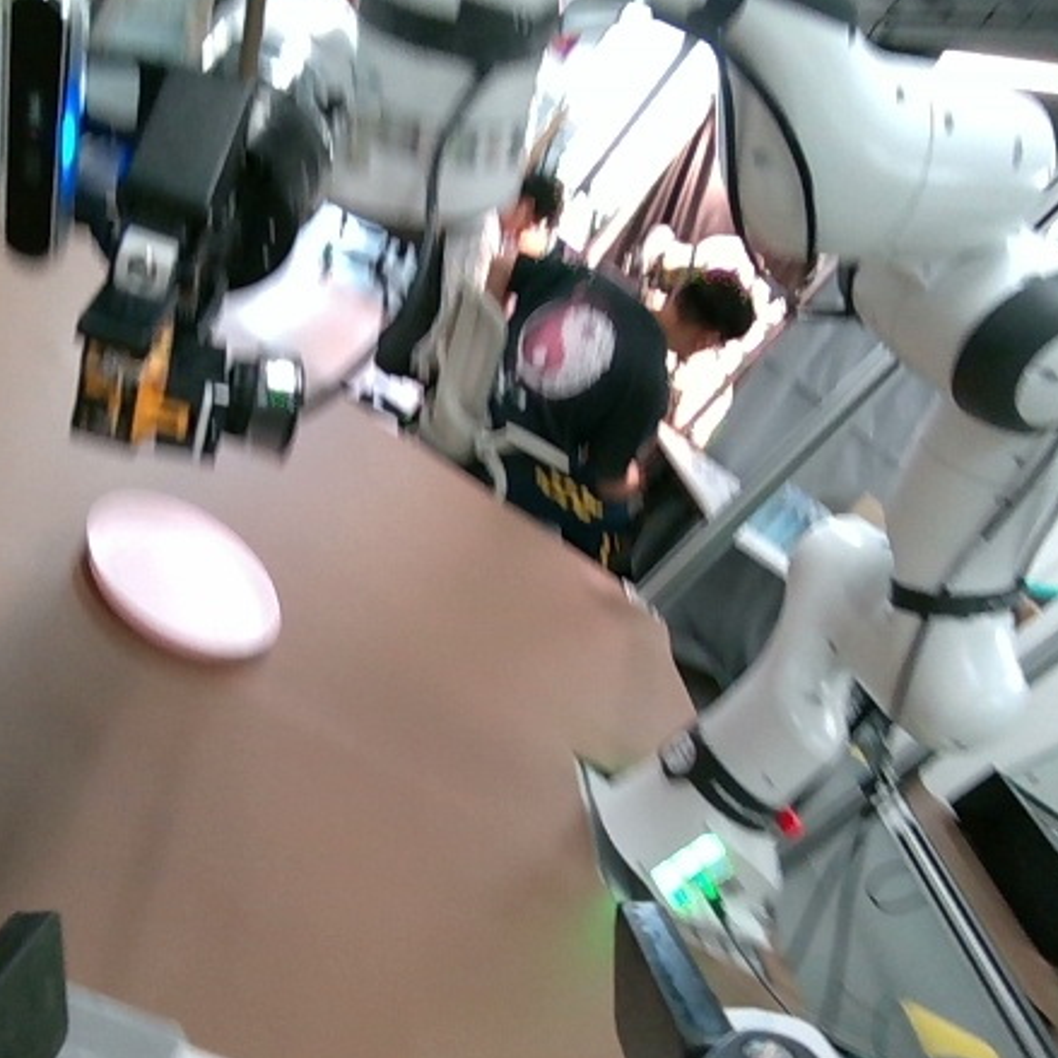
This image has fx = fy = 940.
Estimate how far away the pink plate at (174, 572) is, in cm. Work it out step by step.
Physical size ≈ 20.0 cm
Edge pixels: (89, 516), (275, 641)
Apparent size = √((275 - 89)² + (641 - 516)²) = 224 px
Depth = focal length × physical size / apparent size = 940 × 20.0 / 224 = 83.9 cm
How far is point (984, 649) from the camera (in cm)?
76.4
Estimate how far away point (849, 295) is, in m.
0.640
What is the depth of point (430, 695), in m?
0.993
